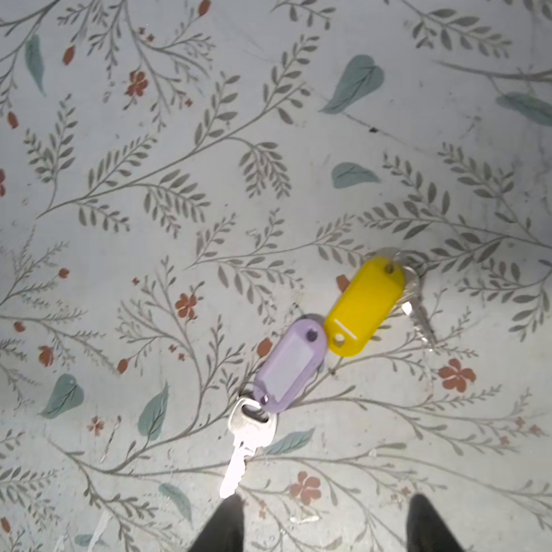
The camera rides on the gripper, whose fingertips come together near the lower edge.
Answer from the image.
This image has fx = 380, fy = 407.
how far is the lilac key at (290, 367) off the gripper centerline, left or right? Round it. Best guess: 2 centimeters left.
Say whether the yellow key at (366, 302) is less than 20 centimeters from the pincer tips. Yes.
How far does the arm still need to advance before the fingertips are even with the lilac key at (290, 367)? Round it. Approximately 9 centimeters.
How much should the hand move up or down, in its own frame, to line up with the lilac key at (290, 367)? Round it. It's 2 centimeters down in the gripper's frame.
